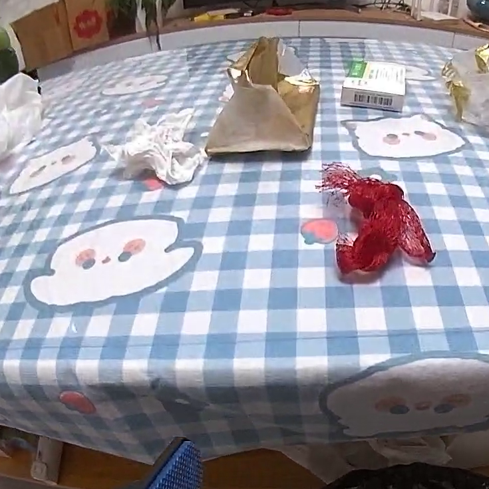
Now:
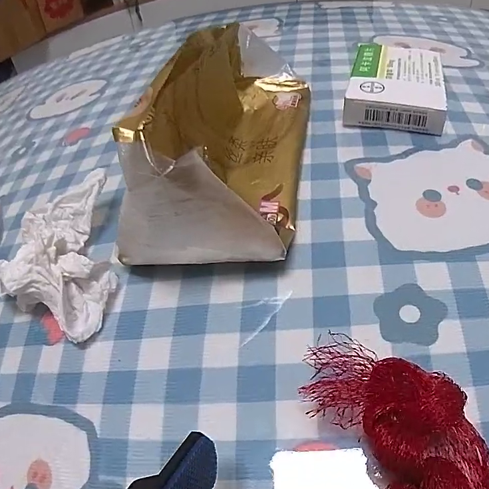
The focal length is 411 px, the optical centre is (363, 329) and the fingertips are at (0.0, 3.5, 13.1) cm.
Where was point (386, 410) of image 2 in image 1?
[360, 186]
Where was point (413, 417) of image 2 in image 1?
[376, 196]
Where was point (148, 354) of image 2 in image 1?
[222, 189]
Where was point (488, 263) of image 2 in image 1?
[423, 163]
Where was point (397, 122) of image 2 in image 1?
[374, 103]
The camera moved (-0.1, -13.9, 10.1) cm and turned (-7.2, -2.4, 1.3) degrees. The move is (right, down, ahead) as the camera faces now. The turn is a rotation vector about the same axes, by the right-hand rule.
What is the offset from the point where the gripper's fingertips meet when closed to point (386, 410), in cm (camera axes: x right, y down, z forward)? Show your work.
Same point in image 1: (360, 186)
Lens distortion: small
Without the rotation = (360, 186) rotated by (7.2, 2.4, -1.3) degrees = (374, 125)
Disparity in y = 125 − 410 = -285 px
Pixels from centre = 125 − 329 = -204 px
Depth = (focal length × move down − pixels from centre × move ahead) / disparity = (411 × (-13.9) − (-204) × 10.1) / (-285) = (-5712.9 − (-2060.4)) / (-285) = -3652.5 / (-285) = 12.8 cm
Right of the camera = (x − centre x) × depth / focal length = (386 − 363) × 12.8 / 411 = 0.7 cm
Down from the camera = (y − centre y) × depth / focal length = (410 − 329) × 12.8 / 411 = 2.5 cm
Offset = (right, down, depth) − fingertips = (0.7, 2.5, 12.8) − (0.0, 3.5, 13.1) = (0.7, -1.0, -0.3) cm
Between the fingers? yes
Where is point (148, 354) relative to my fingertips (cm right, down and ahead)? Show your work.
Same point in image 1: (222, 189)
Lens distortion: too large to triangulate
Depth by eye ≈ 15.3 cm
Right of the camera ≈ -8.9 cm
Down from the camera ≈ 1.0 cm
Offset = (right, down, depth) − fingertips = (-8.9, 1.0, 15.3) − (0.0, 3.5, 13.1) = (-8.9, -2.5, 2.2) cm
Between the fingers? no
